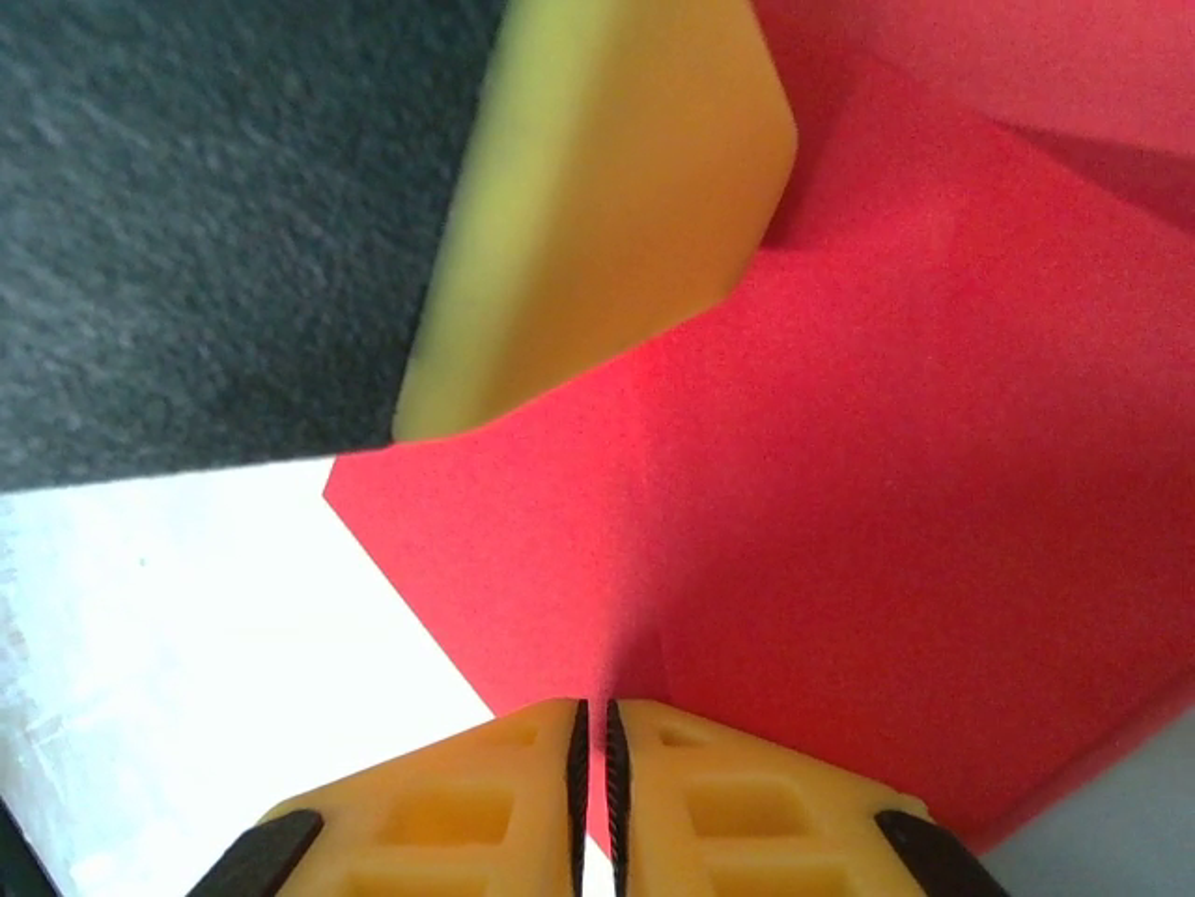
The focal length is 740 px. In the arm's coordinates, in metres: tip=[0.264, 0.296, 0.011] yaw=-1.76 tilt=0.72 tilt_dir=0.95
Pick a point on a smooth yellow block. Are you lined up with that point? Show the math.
Smooth yellow block: pixel (628, 159)
Spot straight below the gripper: (616, 724)
Offset right in the picture ≈ 0.027 m
Offset up in the picture ≈ 0.060 m
Picture right, in the arm's axes = (cos(yaw), sin(yaw)) = (cos(-1.76), sin(-1.76)) = (-0.188, -0.982)
Picture up, in the arm's axes = (-sin(yaw), cos(yaw)) = (0.982, -0.188)
Move = offset right × picture right + offset up × picture up = 0.027 × (-0.188, -0.982) + 0.060 × (0.982, -0.188) = (0.054, -0.038) m
Target = tip + move = (0.264, 0.296) + (0.054, -0.038) = (0.318, 0.258) m
Length of the move = √(0.054² + (-0.038)²) = 0.066 m
Lined up (within 0.02 m)? 0.066 ≥ 0.02, so no
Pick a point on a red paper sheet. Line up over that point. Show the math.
Red paper sheet: pixel (869, 518)
Spot straight below the gripper: (616, 724)
Offset right in the picture ≈ 0.031 m
Offset up in the picture ≈ 0.032 m
Picture right, in the arm's axes = (cos(yaw), sin(yaw)) = (cos(-1.76), sin(-1.76)) = (-0.188, -0.982)
Picture up, in the arm's axes = (-sin(yaw), cos(yaw)) = (0.982, -0.188)
Move = offset right × picture right + offset up × picture up = 0.031 × (-0.188, -0.982) + 0.032 × (0.982, -0.188) = (0.026, -0.036) m
Target = tip + move = (0.264, 0.296) + (0.026, -0.036) = (0.290, 0.260) m
Length of the move = √(0.026² + (-0.036)²) = 0.044 m
Lined up before the move (within 0.02 m)? 0.044 ≥ 0.02, so no
